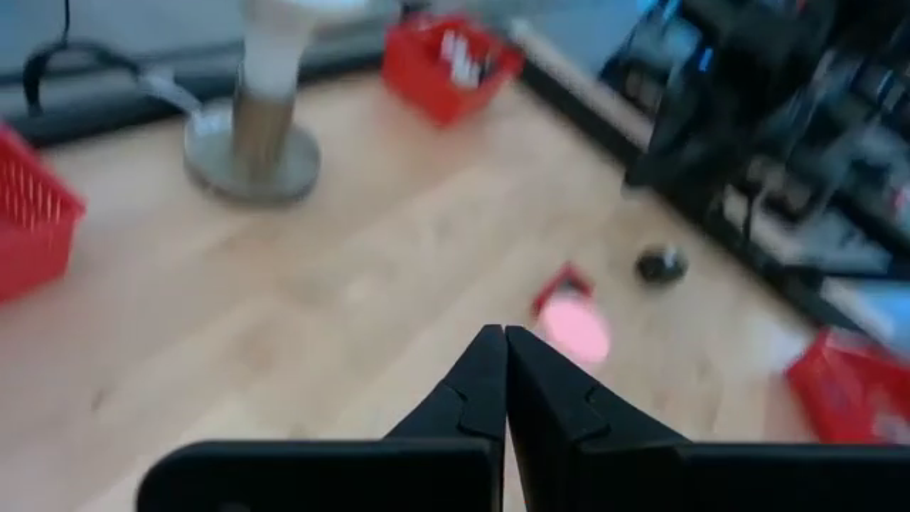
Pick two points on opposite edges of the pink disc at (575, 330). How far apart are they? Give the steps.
True size ≈ 4.4 cm
Endpoints: (551, 297), (600, 362)
Size in pixels = √((600 − 551)² + (362 − 297)²) = 81 px
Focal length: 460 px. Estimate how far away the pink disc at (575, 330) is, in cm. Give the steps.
Depth = focal length × true size ÷ size in pixels = 460 × 4.4 ÷ 81 = 25.0 cm
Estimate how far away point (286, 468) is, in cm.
3.6
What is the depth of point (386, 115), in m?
0.471
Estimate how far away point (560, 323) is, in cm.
25.6
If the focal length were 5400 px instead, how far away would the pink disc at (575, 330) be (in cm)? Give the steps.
Depth = focal length × true size ÷ size in pixels = 5400 × 4.4 ÷ 81 = 293.3 cm
